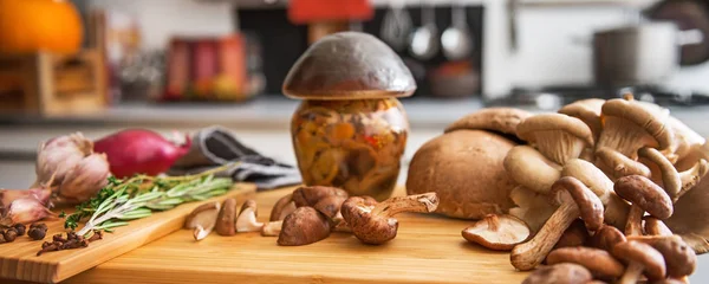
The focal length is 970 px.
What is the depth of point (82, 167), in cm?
77.9
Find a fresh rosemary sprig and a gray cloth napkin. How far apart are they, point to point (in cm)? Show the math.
Fresh rosemary sprig: pixel (143, 199), depth ≈ 76.0 cm
Gray cloth napkin: pixel (234, 152), depth ≈ 99.5 cm
Gap across the image ≈ 5.4 cm
Depth gap = 99.5 - 76.0 = 23.5 cm
Distance = sqrt(gap across the image^2 + depth gap^2) = sqrt(5.4^2 + 23.5^2) = 24.1 cm
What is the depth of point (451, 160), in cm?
75.9
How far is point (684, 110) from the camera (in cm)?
140.3
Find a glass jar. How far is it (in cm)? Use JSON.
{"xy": [351, 143], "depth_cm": 79.4}
